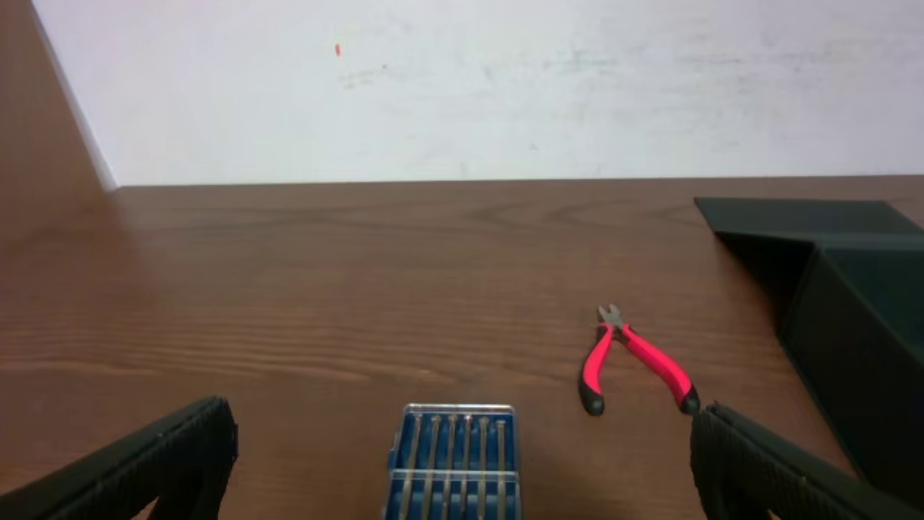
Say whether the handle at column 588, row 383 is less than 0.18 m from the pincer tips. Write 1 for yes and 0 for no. 0
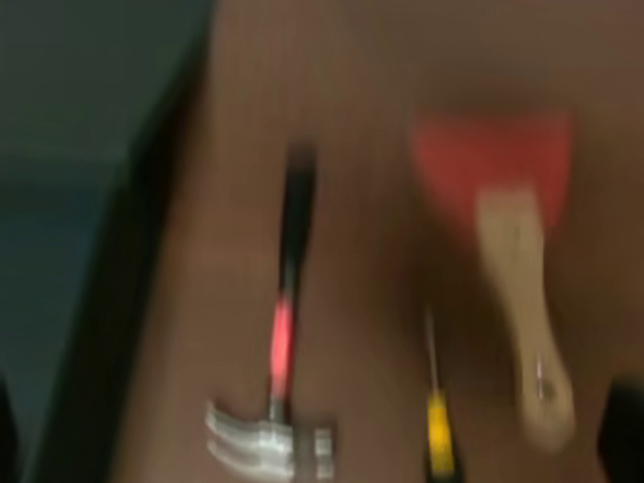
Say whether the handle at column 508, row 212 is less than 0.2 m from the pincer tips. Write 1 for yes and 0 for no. 0
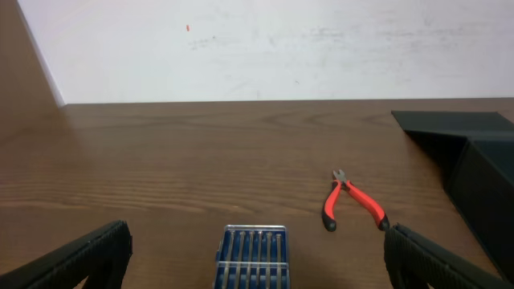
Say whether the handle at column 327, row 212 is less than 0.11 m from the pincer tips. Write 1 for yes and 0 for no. 0
